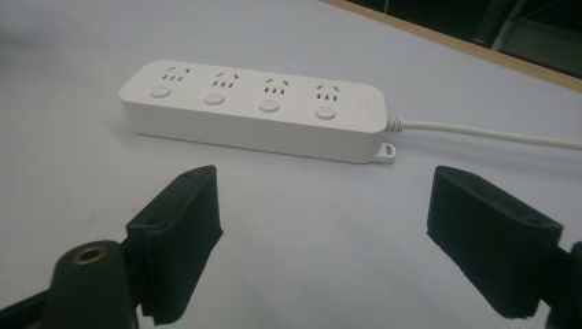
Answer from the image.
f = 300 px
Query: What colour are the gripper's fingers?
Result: Black
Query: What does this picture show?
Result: A white power strip with four outlets and its cord lies on a pale surface, with two dark gripper fingers in the foreground.
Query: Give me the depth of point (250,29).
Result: roughly 401 millimetres
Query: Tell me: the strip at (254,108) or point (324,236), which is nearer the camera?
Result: point (324,236)
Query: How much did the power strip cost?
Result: The photo can't tell
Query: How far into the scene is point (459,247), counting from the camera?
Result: roughly 85 millimetres
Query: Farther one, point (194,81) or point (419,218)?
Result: point (194,81)
